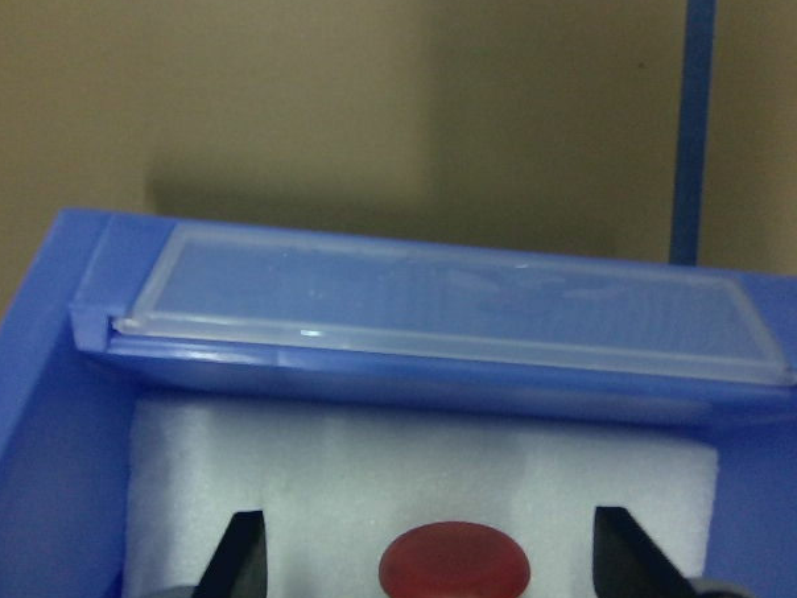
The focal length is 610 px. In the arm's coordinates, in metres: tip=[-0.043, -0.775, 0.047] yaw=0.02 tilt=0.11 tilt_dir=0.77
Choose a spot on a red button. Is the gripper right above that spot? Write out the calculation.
Red button: at (455, 573)
Where the gripper would land: (425, 529)
Offset right in the image ≈ 0.005 m
Offset up in the image ≈ -0.006 m
Image right, in the arm's axes = (cos(yaw), sin(yaw)) = (cos(0.02), sin(0.02)) = (1.000, 0.020)
Image up, in the arm's axes = (-sin(yaw), cos(yaw)) = (-0.020, 1.000)
Move = offset right × image right + offset up × image up = 0.005 × (1.000, 0.020) + (-0.006) × (-0.020, 1.000) = (0.005, -0.006) m
Goal = tip + move = (-0.043, -0.775) + (0.005, -0.006) = (-0.038, -0.781) m
Length of the move = √(0.005² + (-0.006)²) = 0.008 m
Lined up (within 0.02 m)? 0.008 < 0.02, so yes
